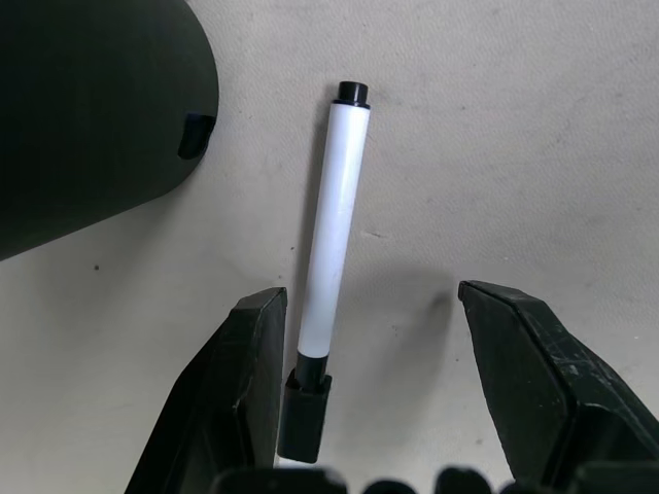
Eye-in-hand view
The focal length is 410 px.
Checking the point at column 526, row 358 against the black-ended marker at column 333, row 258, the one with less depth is the point at column 526, row 358.
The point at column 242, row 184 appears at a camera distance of 4.2 in.
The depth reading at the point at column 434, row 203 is 4.1 in.
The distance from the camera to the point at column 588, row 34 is 3.5 in.
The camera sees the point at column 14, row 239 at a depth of 2.5 in.
